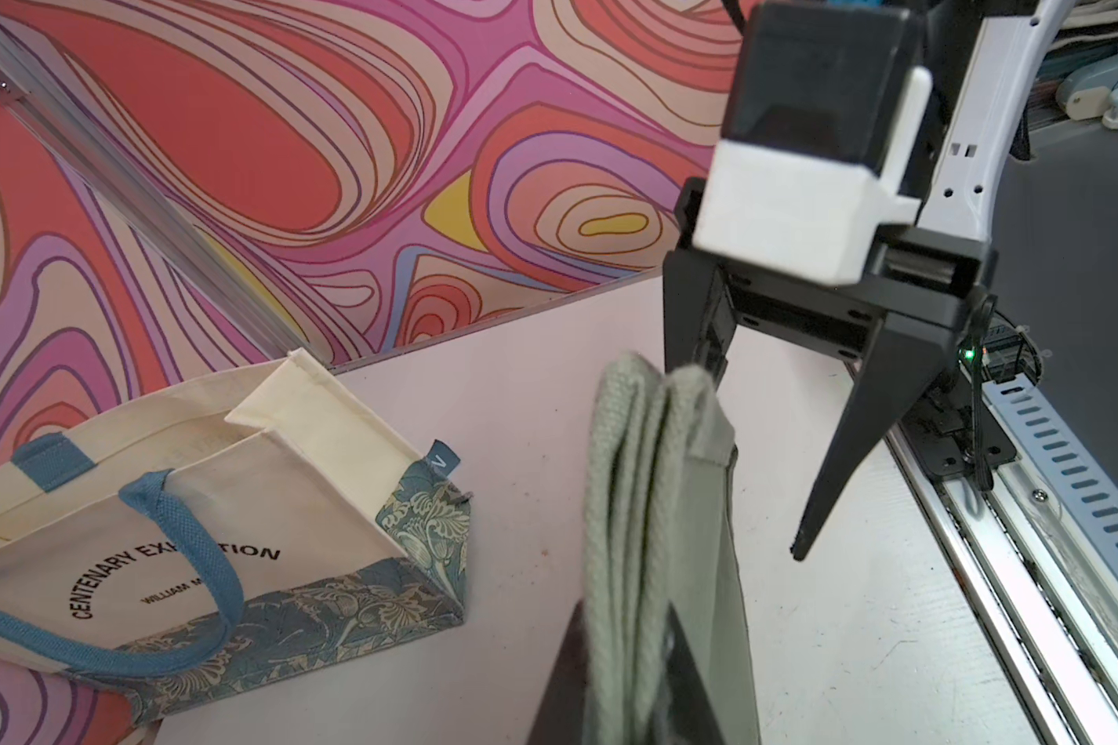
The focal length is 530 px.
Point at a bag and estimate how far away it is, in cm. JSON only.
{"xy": [194, 547], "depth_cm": 34.7}
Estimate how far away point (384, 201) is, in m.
0.670
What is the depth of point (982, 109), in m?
0.377
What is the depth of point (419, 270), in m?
0.745
